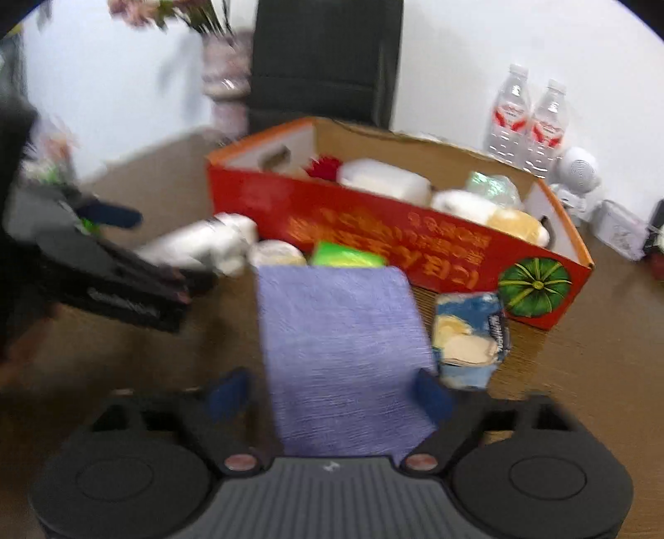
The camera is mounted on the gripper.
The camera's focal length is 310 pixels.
- From the camera, how far is the white speaker located at (577, 174), in millimetres?
- 352mm
- dist the red cardboard box located at (415, 244) to the blue snack bag located at (469, 336), in millimetres?
- 76mm
- How far does the purple block located at (344, 348) lie from the point of view of this shot, in millimetres?
- 157mm
- In this image, is the blue snack bag located at (469, 336) over 100mm away from the camera?
- yep
- From the camera's point of view, is the red cardboard box located at (415, 244) or the spot at pixel (484, 501) farther away?
- the red cardboard box located at (415, 244)
- Which object has the greater depth, the spot at pixel (334, 304) or the spot at pixel (123, 287)?
- the spot at pixel (334, 304)
